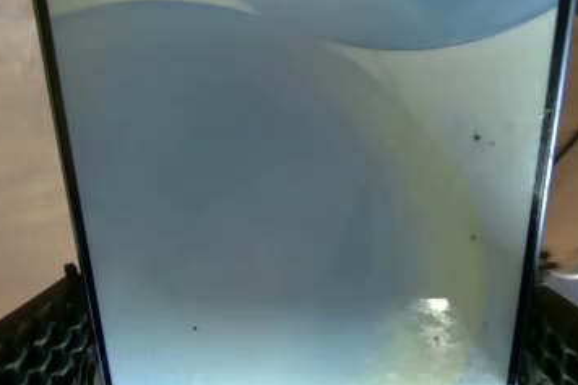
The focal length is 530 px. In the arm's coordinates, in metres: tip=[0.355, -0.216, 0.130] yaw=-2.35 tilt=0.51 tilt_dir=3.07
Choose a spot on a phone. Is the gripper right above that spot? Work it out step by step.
Phone: pixel (304, 25)
Spot straight below the gripper: (309, 307)
Offset right in the image ~ 0.007 m
Offset up in the image ~ 0.047 m
Image right, in the arm's axes = (cos(yaw), sin(yaw)) = (cos(-2.35), sin(-2.35)) = (-0.703, -0.711)
Image up, in the arm's axes = (-sin(yaw), cos(yaw)) = (0.711, -0.703)
Move = offset right * image right + offset up * image up = 0.007 * (-0.703, -0.711) + 0.047 * (0.711, -0.703) = (0.028, -0.038) m
Goal = tip + move = (0.355, -0.216) + (0.028, -0.038) = (0.383, -0.254) m
Distance to move = sqrt(0.028**2 + (-0.038)**2) = 0.047 m
Lined up (within 0.02 m)? 0.047 >= 0.02, so no
